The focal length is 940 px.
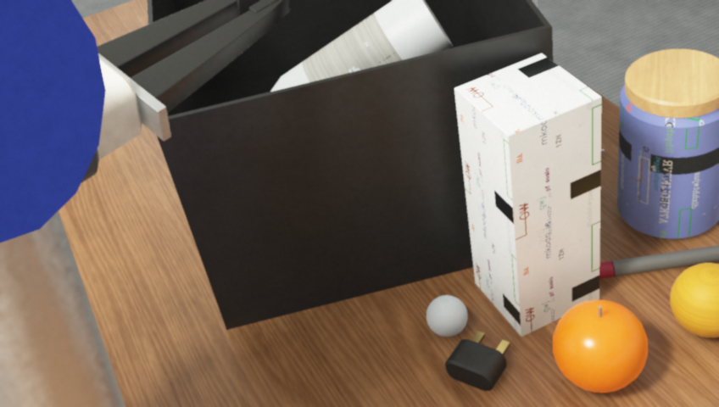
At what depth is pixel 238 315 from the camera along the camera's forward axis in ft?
2.637

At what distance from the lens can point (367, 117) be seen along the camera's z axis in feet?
2.315

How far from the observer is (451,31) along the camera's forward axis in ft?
3.425

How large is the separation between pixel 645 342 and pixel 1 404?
447 millimetres

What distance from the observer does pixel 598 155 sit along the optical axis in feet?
2.216

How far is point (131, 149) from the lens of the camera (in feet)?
3.446

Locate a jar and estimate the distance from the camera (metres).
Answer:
(670, 144), 0.743 metres

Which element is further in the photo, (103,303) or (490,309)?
(103,303)

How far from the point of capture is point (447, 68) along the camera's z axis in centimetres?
69.3

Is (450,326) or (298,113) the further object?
(450,326)

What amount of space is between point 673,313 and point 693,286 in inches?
1.25

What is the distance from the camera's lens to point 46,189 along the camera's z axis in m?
0.381

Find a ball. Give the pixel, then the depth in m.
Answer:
[447,315], 0.744 m

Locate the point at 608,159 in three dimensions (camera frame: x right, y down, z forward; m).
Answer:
(0.241, -0.042, 0.908)

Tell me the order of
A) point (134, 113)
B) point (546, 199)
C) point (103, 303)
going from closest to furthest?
point (134, 113)
point (546, 199)
point (103, 303)

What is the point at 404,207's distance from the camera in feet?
2.514

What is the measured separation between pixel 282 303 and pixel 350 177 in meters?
0.140

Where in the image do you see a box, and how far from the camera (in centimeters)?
(532, 189), 66.5 centimeters

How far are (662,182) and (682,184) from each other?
1.5 centimetres

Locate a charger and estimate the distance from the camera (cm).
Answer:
(477, 362), 71.2 cm

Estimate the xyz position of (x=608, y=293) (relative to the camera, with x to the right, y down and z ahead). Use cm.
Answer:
(20.6, 7.5, 77.5)
